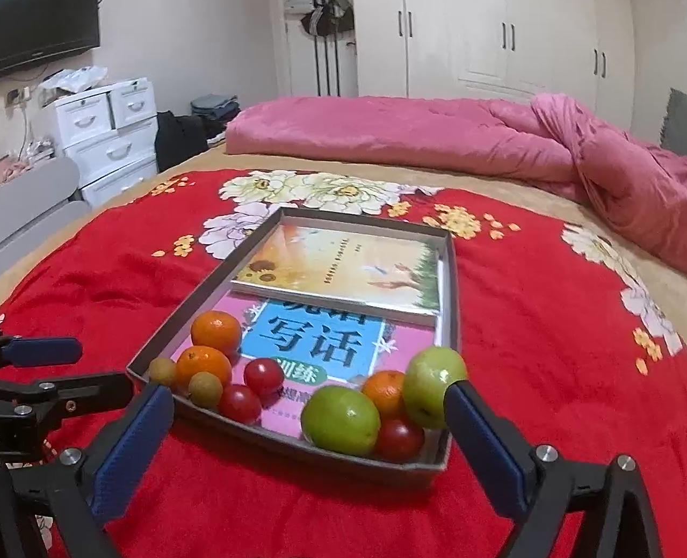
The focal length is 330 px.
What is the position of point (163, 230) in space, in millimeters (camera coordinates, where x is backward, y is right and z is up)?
(-418, -256, 71)

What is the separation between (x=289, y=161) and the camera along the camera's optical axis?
29.22 inches

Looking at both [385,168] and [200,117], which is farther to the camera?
[200,117]

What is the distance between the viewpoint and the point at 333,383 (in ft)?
0.769

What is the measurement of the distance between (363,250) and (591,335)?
0.882ft

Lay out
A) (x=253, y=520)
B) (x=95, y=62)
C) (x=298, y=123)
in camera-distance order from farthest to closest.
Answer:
(x=95, y=62) → (x=298, y=123) → (x=253, y=520)

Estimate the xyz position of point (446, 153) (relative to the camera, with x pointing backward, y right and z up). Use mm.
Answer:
(-673, 232, 278)

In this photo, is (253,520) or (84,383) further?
(253,520)

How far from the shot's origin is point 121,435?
67mm

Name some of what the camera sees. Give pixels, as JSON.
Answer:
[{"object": "black TV", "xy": [31, 34]}]

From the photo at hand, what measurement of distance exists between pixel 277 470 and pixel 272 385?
0.192 ft

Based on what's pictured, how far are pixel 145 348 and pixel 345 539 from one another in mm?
193

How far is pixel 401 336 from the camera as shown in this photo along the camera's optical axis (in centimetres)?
27.7

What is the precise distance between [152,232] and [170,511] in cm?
38.2

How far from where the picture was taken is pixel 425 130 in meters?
0.700

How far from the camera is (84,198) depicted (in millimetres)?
1017

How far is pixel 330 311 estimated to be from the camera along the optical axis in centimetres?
30.0

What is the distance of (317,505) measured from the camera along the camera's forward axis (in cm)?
16.1
